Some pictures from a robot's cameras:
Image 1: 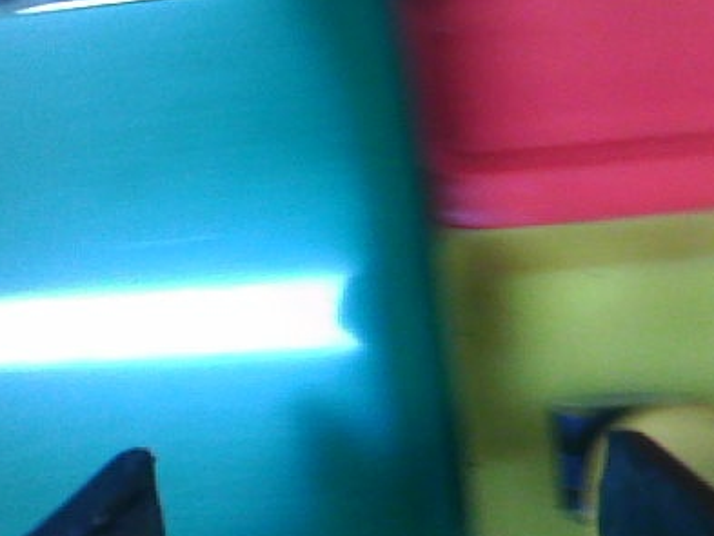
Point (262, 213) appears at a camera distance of 19 cm.
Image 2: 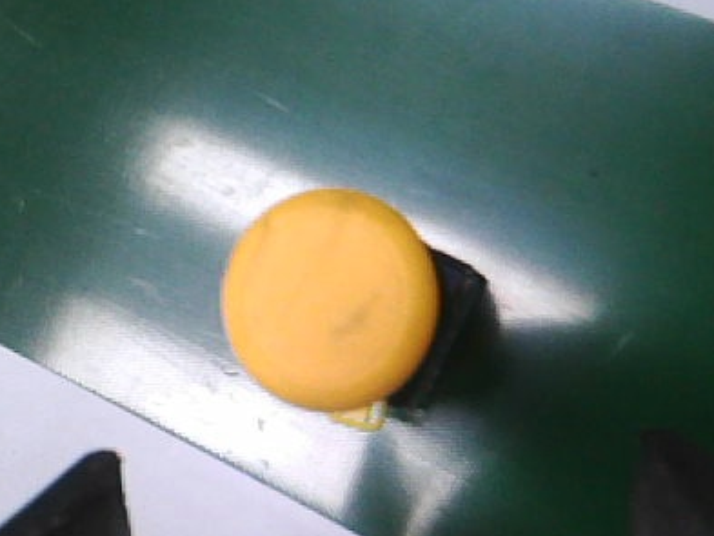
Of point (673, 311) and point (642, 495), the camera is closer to point (642, 495).
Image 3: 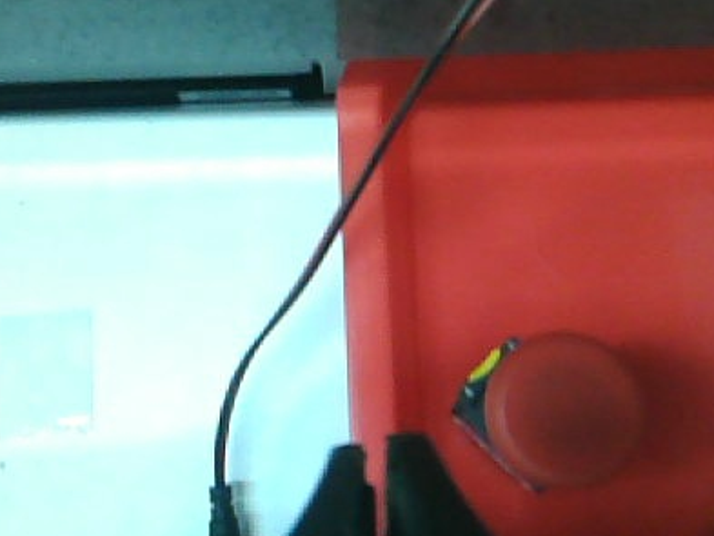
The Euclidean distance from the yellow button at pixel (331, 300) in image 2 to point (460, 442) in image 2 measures 8 cm.
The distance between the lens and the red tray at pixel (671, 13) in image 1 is 25 cm.
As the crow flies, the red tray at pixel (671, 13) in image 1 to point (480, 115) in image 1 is 6 cm.
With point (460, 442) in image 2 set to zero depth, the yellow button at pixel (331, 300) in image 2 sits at -6 cm.
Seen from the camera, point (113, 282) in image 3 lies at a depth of 30 cm.
